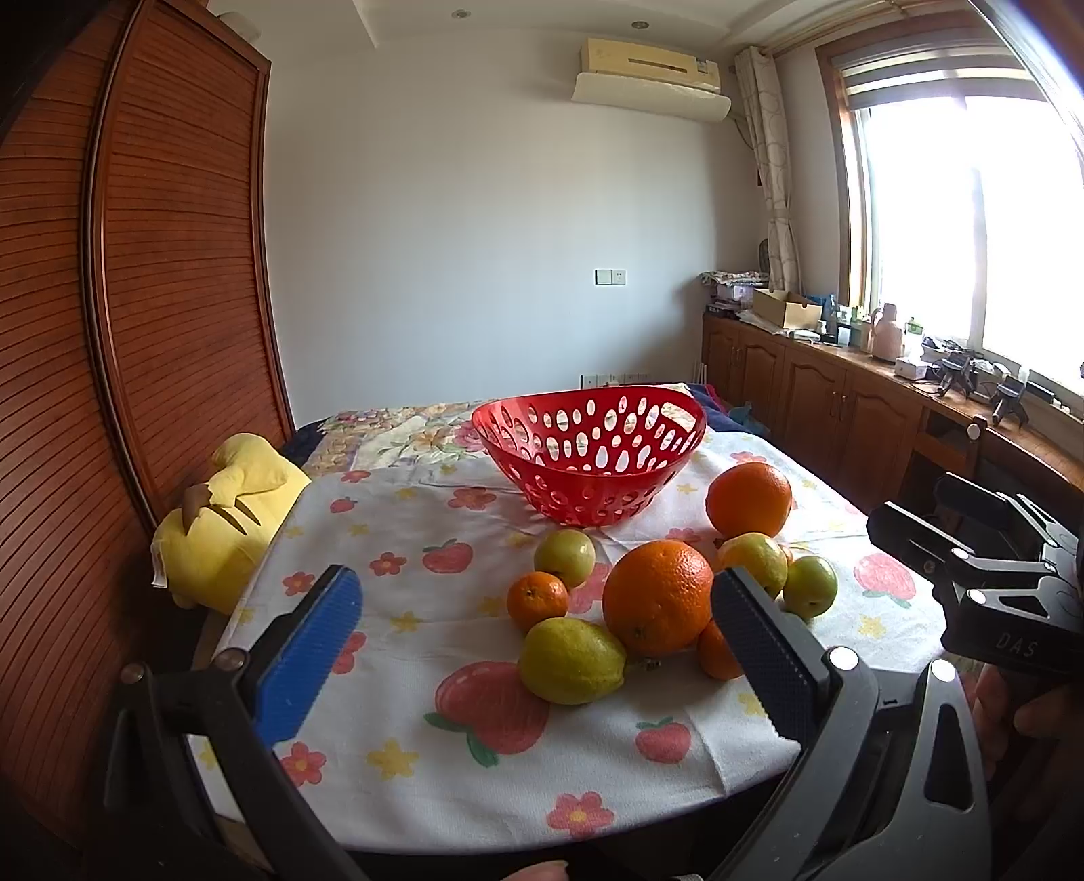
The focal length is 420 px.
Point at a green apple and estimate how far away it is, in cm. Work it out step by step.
Location: (566, 551)
Endpoints: (542, 540), (592, 571)
Apparent span = sqrt((592 - 542)^2 + (571 - 540)^2) = 59 px
Physical span: about 4.8 cm
Depth = focal length * physical span / apparent span = 420 * 4.8 / 59 = 34.2 cm
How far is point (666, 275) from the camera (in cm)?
214.3
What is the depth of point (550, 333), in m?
2.206
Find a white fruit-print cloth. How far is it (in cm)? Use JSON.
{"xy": [423, 747], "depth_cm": 20.3}
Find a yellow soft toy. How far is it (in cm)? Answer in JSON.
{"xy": [209, 545], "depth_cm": 45.7}
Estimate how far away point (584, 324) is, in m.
2.209
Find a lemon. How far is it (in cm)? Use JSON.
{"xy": [570, 662], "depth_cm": 21.7}
